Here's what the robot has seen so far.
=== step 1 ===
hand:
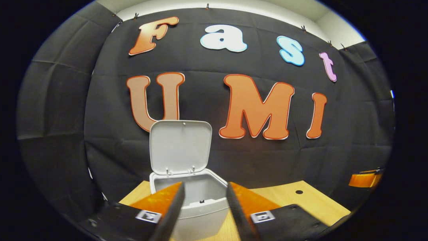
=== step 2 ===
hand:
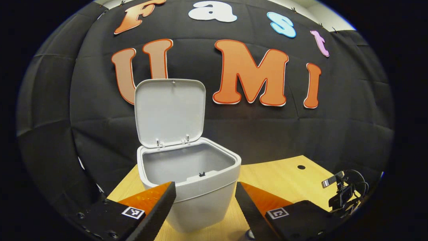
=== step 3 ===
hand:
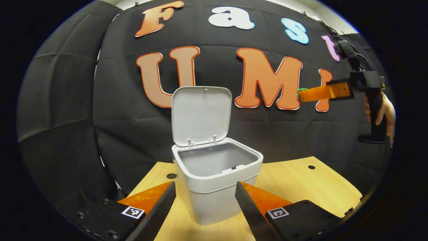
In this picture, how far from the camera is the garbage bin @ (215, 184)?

~257mm

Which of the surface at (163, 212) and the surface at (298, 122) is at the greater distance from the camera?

The surface at (298, 122)

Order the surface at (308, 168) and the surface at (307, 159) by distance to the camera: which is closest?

The surface at (308, 168)

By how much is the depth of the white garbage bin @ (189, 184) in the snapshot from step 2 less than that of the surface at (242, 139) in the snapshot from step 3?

527mm

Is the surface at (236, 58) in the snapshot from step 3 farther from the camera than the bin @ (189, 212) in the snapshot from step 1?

Yes

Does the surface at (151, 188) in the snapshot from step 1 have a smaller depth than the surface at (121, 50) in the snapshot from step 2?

Yes

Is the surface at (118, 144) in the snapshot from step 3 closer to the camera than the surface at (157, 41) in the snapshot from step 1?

No

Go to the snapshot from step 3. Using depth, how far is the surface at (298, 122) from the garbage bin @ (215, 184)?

~711mm

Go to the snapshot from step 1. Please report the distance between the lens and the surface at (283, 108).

~625mm

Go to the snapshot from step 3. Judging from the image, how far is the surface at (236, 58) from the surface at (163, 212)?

~685mm

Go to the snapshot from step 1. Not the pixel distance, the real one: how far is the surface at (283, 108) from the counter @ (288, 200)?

~661mm

